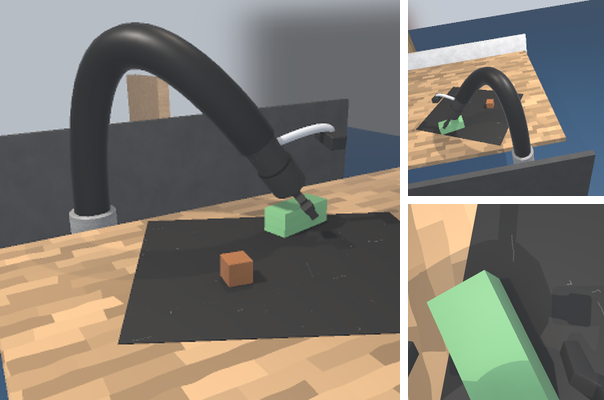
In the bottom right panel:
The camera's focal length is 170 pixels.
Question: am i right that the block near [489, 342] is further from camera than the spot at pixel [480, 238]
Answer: Nope.

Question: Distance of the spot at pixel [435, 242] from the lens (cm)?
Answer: 16.9

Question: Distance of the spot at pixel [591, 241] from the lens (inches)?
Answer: 5.6

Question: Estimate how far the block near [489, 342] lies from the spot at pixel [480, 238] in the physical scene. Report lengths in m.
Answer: 0.097

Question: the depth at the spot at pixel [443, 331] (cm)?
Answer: 11.9

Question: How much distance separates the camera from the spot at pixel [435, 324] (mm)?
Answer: 169

